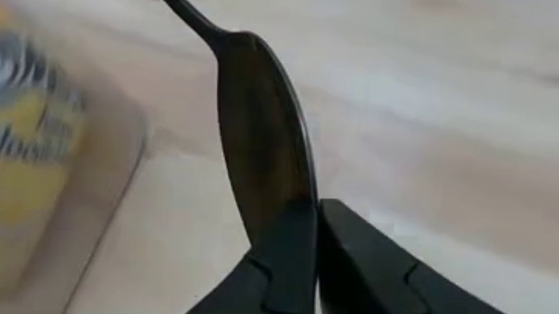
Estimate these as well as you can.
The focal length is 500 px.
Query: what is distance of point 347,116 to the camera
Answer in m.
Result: 0.194 m.
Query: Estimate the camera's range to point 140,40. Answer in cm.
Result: 22.7 cm.
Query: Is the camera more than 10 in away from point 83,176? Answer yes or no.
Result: No.
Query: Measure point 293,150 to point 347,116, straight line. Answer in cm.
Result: 8.6 cm.
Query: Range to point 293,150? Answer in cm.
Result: 11.2 cm.
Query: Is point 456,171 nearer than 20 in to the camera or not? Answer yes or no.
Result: Yes.
